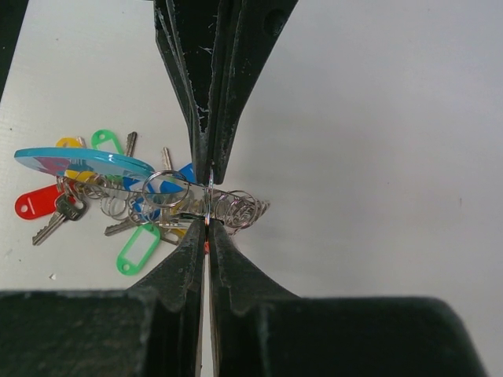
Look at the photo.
Edge to edge, the red key spans 2.2 centimeters.
